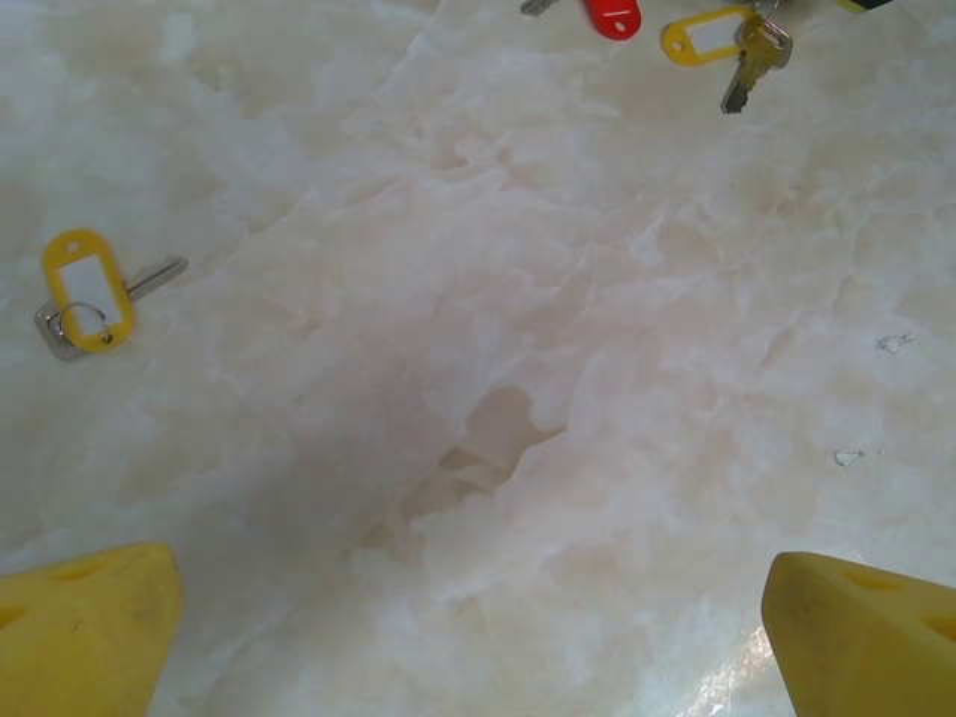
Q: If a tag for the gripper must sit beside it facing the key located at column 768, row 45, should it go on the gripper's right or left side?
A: right
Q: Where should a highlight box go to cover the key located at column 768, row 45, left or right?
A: right
